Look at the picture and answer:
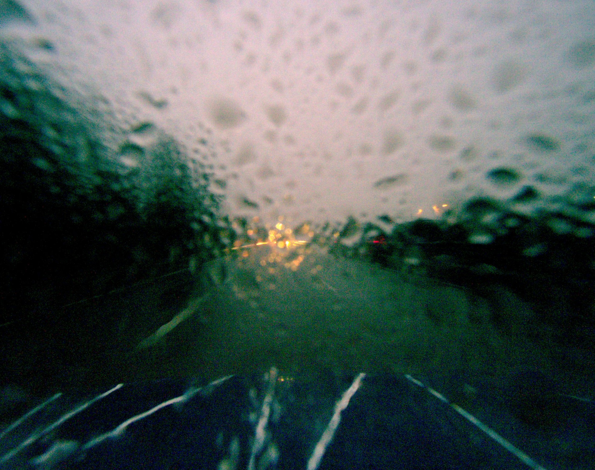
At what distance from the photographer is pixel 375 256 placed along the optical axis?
760 inches

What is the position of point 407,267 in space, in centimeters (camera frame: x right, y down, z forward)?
(514, 155, 1276)

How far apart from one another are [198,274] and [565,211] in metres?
25.8

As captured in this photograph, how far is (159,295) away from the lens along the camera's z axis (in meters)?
8.19

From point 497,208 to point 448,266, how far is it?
2022 cm

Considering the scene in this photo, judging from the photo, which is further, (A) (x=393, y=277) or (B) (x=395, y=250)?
(B) (x=395, y=250)

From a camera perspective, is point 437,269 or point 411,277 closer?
point 411,277

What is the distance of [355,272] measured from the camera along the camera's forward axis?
12201 mm

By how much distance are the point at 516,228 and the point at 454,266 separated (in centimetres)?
2050

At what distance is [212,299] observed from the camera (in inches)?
295

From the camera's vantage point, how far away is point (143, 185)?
21832 millimetres

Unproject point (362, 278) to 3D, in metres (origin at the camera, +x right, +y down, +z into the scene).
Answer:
(2.53, 1.75, 10.64)

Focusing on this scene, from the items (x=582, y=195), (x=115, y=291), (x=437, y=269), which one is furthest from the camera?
(x=582, y=195)

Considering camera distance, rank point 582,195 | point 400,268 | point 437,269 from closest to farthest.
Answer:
point 437,269
point 400,268
point 582,195

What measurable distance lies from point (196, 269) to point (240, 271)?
4.06 m

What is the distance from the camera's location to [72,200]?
13055mm

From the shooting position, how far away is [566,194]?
65275 mm

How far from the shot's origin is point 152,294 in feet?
27.8

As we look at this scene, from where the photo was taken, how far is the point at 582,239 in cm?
1911

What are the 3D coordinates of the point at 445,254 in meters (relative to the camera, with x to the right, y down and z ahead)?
(6.24, 0.85, 11.69)

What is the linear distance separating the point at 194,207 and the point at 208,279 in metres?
24.6

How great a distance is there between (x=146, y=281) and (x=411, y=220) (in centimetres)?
4448

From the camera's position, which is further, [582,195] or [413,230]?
[582,195]
